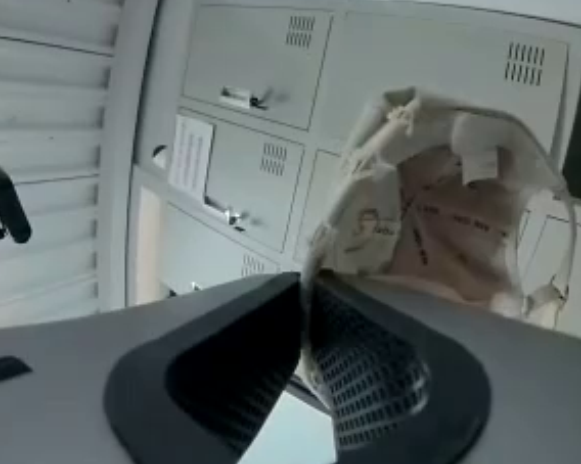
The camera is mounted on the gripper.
Behind the point at (303, 164), at a greater camera distance, sits the point at (142, 144), by 1.02m.
The point at (68, 260) sits 1.88m from the camera.
The vector from the point at (142, 144) to the point at (68, 260) has a length of 0.94m.
Looking at the point at (37, 283) and the point at (70, 133), the one further back is the point at (37, 283).
Measured from the camera, the closer of the point at (199, 3) and the point at (516, 54) is the point at (516, 54).
